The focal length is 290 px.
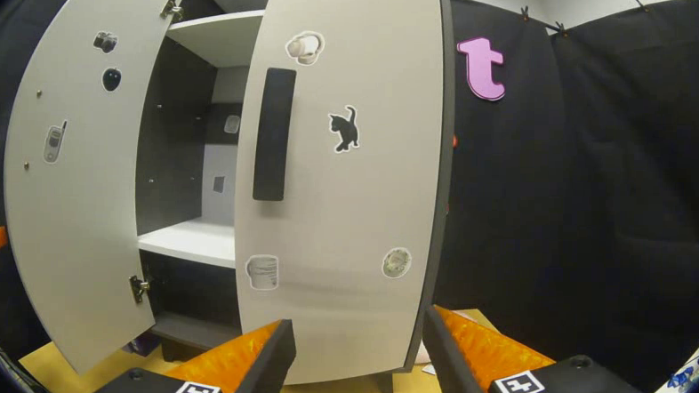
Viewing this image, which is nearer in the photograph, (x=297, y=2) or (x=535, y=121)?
(x=297, y=2)

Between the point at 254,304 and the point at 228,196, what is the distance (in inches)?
16.40

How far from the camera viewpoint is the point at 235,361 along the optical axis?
0.304 ft

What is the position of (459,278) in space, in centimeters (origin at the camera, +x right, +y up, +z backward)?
(38.3, -32.7, -90.3)

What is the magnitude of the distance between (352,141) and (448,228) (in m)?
0.643

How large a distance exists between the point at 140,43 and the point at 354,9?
35.8cm

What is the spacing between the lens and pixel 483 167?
87.2 centimetres

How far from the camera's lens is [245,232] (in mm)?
357

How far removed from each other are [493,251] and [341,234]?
2.475 feet

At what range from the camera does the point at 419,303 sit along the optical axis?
401 mm

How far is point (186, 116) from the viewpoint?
55.8 cm

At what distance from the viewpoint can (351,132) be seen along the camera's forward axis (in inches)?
14.06

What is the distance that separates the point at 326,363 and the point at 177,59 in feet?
2.395

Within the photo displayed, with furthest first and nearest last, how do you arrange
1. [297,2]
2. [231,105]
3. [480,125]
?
1. [480,125]
2. [231,105]
3. [297,2]

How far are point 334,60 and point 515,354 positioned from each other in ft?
1.297

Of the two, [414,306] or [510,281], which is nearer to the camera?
[414,306]

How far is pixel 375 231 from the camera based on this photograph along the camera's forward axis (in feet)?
1.235

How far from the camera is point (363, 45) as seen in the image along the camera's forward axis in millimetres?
347

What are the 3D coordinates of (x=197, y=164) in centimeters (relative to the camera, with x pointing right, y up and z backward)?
(-38.8, 9.4, -65.0)

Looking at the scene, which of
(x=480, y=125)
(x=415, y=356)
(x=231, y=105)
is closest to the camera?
(x=415, y=356)

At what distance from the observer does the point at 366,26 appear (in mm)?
345

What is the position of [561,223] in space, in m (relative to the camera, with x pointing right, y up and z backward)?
(0.827, -0.120, -0.881)

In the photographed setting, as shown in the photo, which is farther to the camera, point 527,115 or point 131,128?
point 527,115
